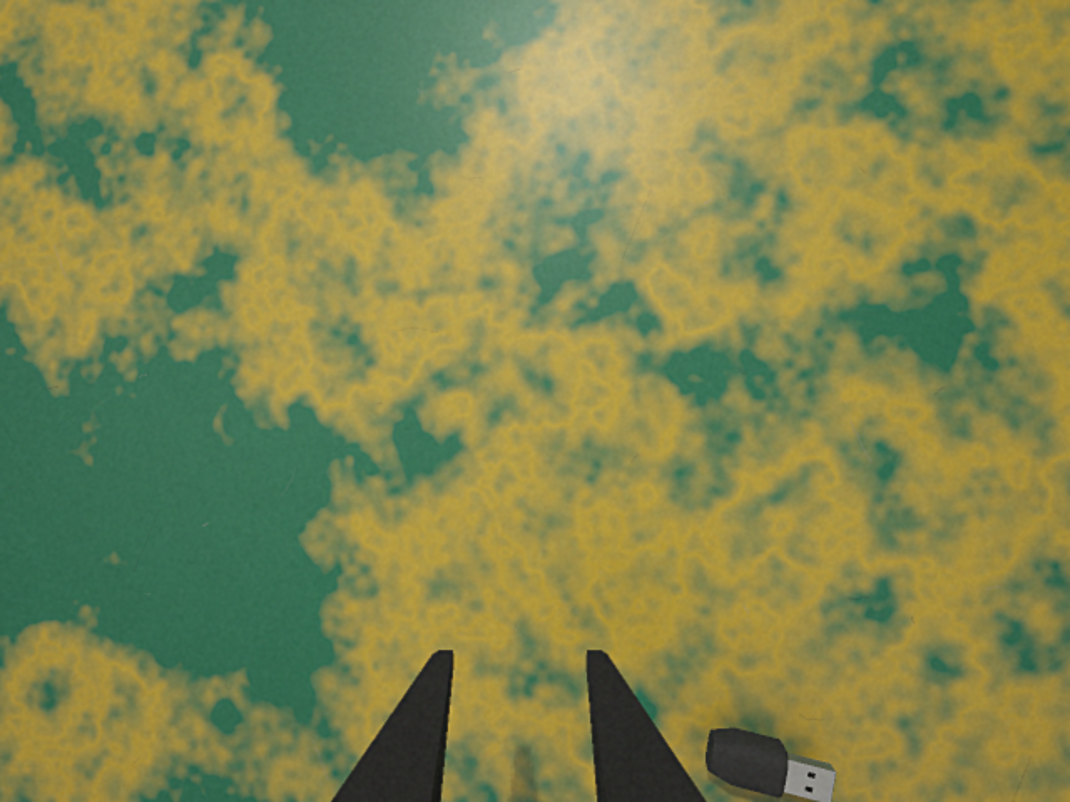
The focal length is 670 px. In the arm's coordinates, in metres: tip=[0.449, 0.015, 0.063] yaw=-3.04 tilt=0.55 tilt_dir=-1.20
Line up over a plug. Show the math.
Plug: pixel (766, 766)
Spot straight below the gripper: (556, 586)
Error right in the picture ≈ 0.054 m
Error up in the picture ≈ -0.039 m
Picture right, in the arm's axes = (cos(yaw), sin(yaw)) = (cos(-3.04), sin(-3.04)) = (-0.995, -0.101)
Picture up, in the arm's axes = (-sin(yaw), cos(yaw)) = (0.101, -0.995)
Move = error right × picture right + error up × picture up = 0.054 × (-0.995, -0.101) + (-0.039) × (0.101, -0.995) = (-0.058, 0.033) m
Target = tip + move = (0.449, 0.015) + (-0.058, 0.033) = (0.391, 0.048) m
Distance to move = √((-0.058)² + 0.033²) = 0.067 m
Lined up before moving (within 0.02 m)? 0.067 ≥ 0.02, so no
